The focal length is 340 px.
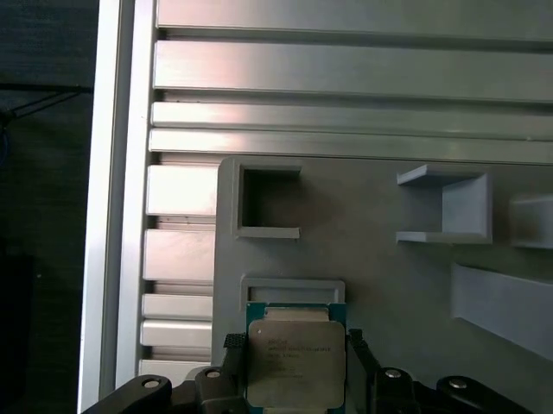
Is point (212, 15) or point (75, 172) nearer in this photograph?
point (212, 15)

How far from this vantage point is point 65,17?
110.4cm

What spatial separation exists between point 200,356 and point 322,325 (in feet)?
0.318

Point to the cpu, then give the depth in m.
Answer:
(297, 362), 0.146 m

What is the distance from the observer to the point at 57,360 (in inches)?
40.84

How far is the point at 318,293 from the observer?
191 millimetres

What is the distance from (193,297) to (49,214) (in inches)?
42.64

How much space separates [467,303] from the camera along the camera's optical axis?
19.0 centimetres

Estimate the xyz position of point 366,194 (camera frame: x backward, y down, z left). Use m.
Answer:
(-0.205, -0.010, -0.055)

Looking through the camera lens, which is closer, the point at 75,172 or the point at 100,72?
the point at 100,72

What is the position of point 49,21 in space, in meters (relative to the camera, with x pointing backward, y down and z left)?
(-1.103, -0.618, 0.733)

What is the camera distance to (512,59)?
21.5 cm

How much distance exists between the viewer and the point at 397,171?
20.6 centimetres

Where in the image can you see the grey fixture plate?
(371, 276)

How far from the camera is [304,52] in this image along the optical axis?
0.215 meters

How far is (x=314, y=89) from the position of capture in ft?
0.704

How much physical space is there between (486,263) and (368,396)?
135mm

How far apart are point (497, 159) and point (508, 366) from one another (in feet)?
0.408
